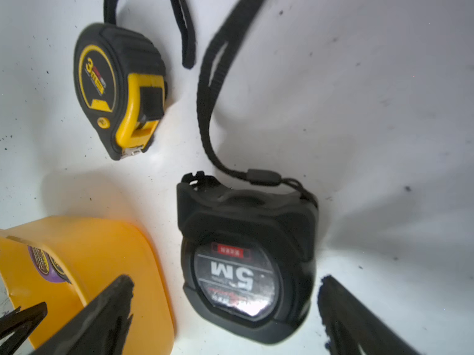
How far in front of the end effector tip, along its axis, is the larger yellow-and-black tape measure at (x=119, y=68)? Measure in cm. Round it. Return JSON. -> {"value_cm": 6}
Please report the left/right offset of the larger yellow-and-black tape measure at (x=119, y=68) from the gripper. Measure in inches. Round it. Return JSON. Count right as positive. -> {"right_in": -2}
